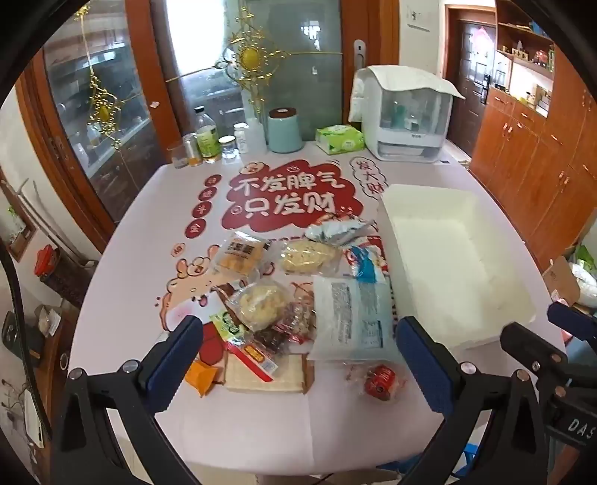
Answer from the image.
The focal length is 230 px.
The range from the camera to the surface at <240, 427> is 0.24 m.
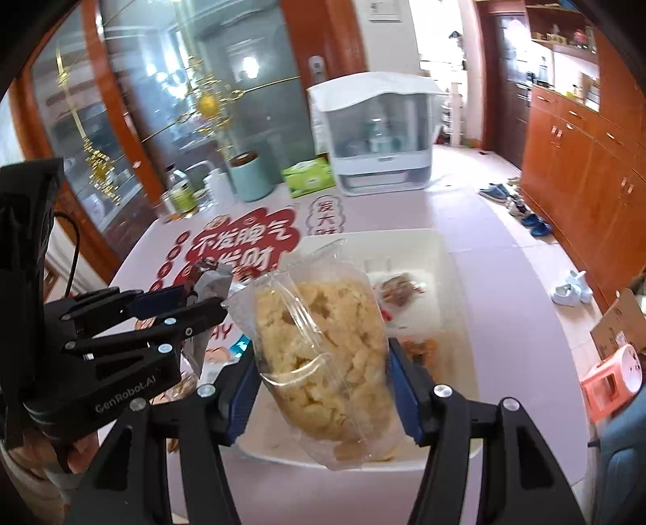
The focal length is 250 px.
The range from the camera to the surface at <415, 241> is 0.36 m.
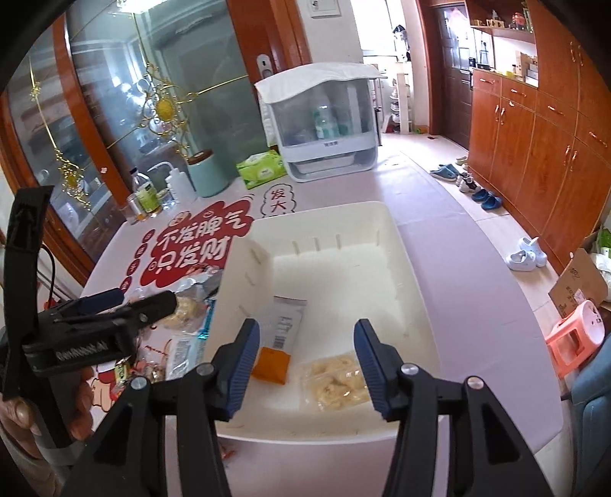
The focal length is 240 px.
The range from the camera to the surface at <374, 263> is 0.37 m.
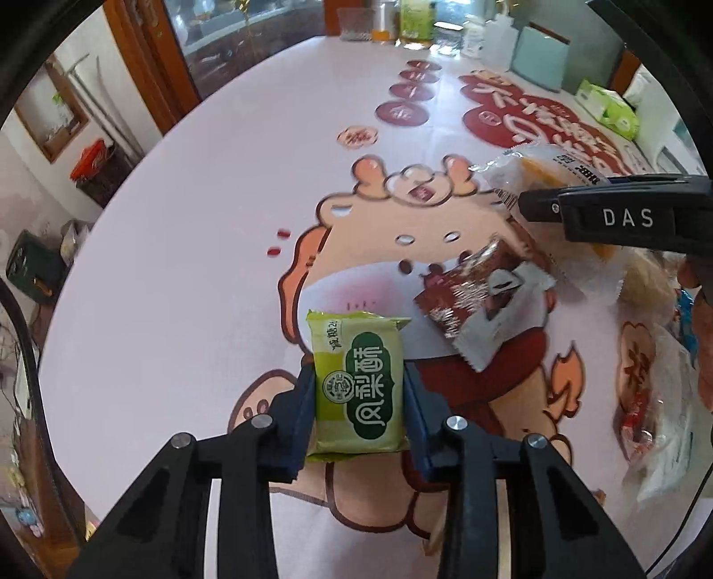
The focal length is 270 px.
The range from the camera to the surface at <241, 295> is 0.16 m.
